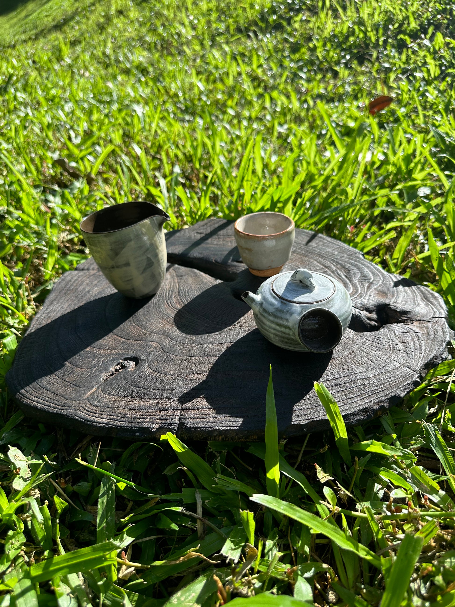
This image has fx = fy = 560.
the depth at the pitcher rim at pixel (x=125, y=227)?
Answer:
approximately 59.5 cm
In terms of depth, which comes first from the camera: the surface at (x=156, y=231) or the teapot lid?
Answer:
the teapot lid
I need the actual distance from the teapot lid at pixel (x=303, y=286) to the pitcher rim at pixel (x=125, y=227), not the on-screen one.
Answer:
approximately 20.9 cm
